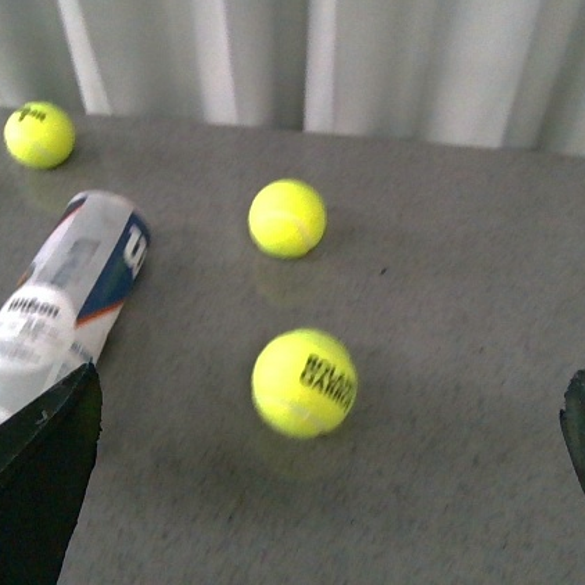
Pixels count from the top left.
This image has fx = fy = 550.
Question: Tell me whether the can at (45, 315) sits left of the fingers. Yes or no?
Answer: Yes.

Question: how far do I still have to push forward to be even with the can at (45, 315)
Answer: Approx. 0.215 m.

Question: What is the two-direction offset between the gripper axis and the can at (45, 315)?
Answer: Left: 0.161 m, then down: 0.141 m.

